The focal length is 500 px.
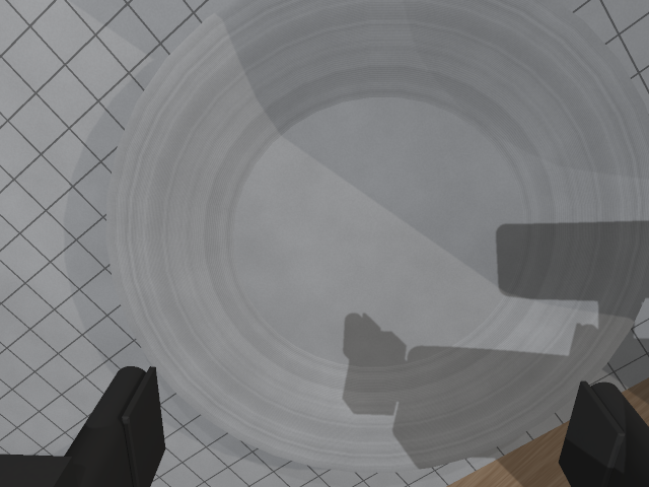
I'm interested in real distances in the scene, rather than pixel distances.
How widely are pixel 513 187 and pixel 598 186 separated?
0.033 meters

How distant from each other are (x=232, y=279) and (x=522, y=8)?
0.537 ft

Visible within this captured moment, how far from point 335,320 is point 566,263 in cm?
11.0

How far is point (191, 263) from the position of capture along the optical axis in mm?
230

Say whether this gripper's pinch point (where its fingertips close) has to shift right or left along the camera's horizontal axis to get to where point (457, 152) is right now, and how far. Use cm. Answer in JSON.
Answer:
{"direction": "right", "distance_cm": 4.8}

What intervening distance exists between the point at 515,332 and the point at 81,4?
23.9cm

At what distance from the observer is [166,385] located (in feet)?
0.880

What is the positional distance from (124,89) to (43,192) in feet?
0.206

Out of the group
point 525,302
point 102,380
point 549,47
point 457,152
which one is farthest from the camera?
point 102,380

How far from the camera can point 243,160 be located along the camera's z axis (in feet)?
0.713

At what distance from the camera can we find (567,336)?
0.772 ft

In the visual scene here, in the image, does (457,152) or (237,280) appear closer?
(457,152)

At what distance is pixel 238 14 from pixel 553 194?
149mm

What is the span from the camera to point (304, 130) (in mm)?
214

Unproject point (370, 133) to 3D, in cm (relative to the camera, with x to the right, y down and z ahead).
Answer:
(2.0, -4.7, 21.4)

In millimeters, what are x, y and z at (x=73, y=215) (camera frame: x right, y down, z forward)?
(-117, -13, 233)

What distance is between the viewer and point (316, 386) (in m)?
0.257

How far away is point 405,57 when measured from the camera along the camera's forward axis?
7.78 inches

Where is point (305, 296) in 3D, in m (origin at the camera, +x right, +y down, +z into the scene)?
(-0.009, 0.026, 0.243)

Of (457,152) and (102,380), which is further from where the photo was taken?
(102,380)

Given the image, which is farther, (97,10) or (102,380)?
(102,380)

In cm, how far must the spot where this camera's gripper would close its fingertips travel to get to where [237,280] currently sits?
13.7

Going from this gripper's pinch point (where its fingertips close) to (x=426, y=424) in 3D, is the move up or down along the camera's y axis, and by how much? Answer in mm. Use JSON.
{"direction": "down", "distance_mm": 53}

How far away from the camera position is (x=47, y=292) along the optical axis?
0.815ft

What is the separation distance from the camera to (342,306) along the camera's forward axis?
245 millimetres

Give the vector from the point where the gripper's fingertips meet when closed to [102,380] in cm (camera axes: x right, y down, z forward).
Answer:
(-12.7, 3.4, 15.4)

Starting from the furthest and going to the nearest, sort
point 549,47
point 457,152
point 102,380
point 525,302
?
point 102,380 > point 525,302 > point 457,152 > point 549,47
